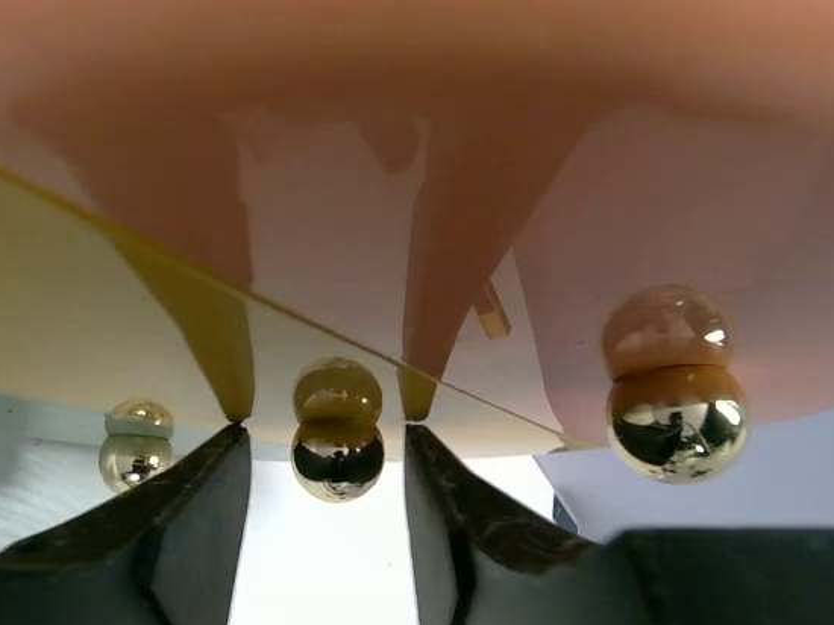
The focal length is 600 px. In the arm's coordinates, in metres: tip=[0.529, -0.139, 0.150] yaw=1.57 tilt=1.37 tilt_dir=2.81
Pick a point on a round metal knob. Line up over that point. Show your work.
Round metal knob: at (335, 454)
Spot straight below the gripper: (325, 436)
Offset right in the image ≈ -0.005 m
Offset up in the image ≈ -0.006 m
Image right, in the arm's axes = (cos(yaw), sin(yaw)) = (cos(1.57), sin(1.57)) = (0.001, 1.000)
Image up, in the arm's axes = (-sin(yaw), cos(yaw)) = (-1.000, 0.001)
Move = offset right * image right + offset up * image up = -0.005 * (0.001, 1.000) + (-0.006) * (-1.000, 0.001) = (0.006, -0.005) m
New position = tip + move = (0.529, -0.139) + (0.006, -0.005) = (0.535, -0.144) m
Distance to move = sqrt(0.006^2 + (-0.005)^2) = 0.008 m
Already lined up (within 0.02 m)? 0.008 < 0.02, so yes
